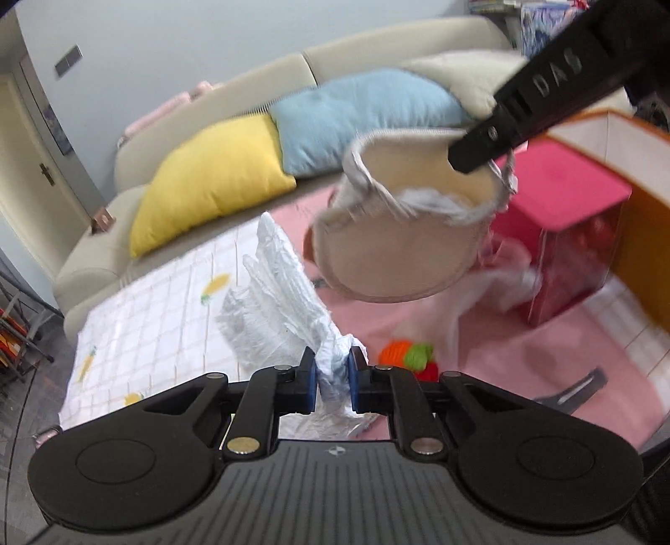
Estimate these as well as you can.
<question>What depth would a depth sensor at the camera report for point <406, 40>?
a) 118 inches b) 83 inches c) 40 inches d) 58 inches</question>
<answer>c</answer>
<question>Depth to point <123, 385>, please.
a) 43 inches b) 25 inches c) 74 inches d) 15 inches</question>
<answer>d</answer>
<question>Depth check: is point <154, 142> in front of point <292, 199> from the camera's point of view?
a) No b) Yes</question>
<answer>a</answer>
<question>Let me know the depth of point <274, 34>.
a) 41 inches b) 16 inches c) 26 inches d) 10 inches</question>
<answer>a</answer>
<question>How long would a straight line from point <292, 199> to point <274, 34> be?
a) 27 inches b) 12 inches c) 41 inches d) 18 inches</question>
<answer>c</answer>
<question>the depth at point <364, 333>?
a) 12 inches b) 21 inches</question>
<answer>a</answer>
